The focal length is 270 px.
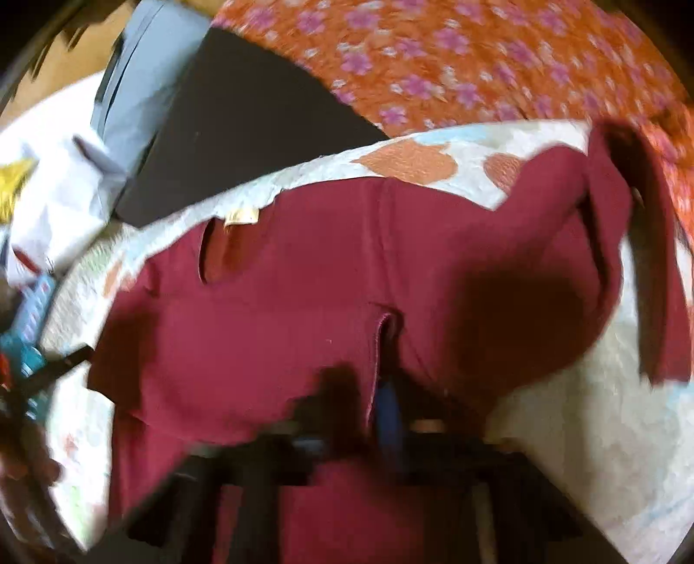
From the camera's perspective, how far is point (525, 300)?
11.2 cm

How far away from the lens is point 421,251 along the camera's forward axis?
0.15 m

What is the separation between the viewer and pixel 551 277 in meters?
0.11

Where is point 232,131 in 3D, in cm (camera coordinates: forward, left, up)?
(28.8, 16.3, 24.7)

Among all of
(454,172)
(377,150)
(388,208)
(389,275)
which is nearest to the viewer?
(389,275)

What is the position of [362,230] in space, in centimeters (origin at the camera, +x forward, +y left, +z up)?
(17.1, -0.9, 5.1)

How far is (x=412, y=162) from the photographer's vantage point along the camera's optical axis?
21.6 cm

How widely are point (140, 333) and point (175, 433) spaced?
0.13 metres

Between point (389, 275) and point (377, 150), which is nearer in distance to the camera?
point (389, 275)

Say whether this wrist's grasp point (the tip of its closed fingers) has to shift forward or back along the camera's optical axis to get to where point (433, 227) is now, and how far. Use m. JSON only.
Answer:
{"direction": "forward", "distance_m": 0.024}

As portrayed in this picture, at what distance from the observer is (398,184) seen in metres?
0.18

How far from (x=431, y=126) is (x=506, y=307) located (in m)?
0.27

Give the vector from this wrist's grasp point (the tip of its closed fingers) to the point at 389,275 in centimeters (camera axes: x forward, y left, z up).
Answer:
(1.7, -2.1, 5.5)

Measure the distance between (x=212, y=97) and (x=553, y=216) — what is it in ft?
1.31

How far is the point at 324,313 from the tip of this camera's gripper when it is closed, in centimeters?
4.1

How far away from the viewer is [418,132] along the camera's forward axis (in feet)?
0.91

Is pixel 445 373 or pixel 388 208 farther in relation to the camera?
pixel 388 208

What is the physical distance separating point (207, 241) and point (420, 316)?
0.24 m

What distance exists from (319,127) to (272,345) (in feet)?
0.93

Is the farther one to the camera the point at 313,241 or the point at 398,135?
the point at 398,135

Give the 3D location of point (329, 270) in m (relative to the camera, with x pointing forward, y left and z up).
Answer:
(0.168, 0.013, 0.023)

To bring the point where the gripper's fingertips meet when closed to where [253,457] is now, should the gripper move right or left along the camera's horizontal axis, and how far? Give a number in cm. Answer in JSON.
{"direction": "left", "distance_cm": 2.9}

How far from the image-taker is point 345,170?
241mm

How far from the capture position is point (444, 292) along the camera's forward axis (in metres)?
0.12

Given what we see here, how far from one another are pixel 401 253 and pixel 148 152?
512 mm

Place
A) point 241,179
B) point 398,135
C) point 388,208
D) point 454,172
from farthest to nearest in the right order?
point 241,179 → point 398,135 → point 454,172 → point 388,208

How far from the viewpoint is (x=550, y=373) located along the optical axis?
0.346ft
